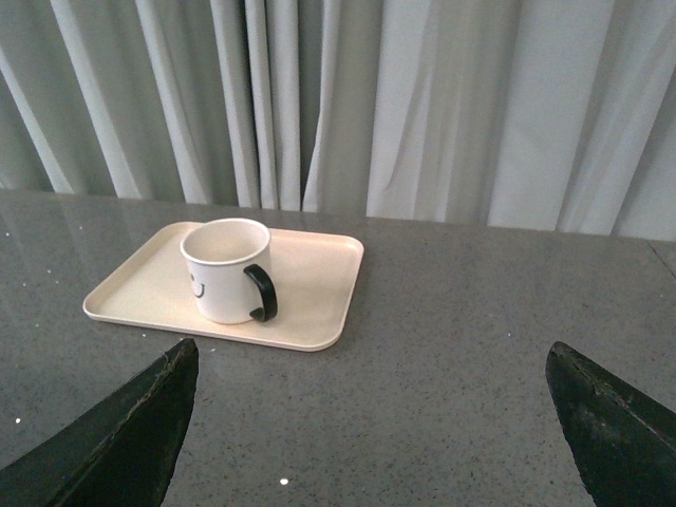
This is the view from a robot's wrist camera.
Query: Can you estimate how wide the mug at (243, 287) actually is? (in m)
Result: 0.083
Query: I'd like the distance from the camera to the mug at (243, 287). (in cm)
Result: 43.9
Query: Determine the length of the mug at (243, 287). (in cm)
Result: 12.1
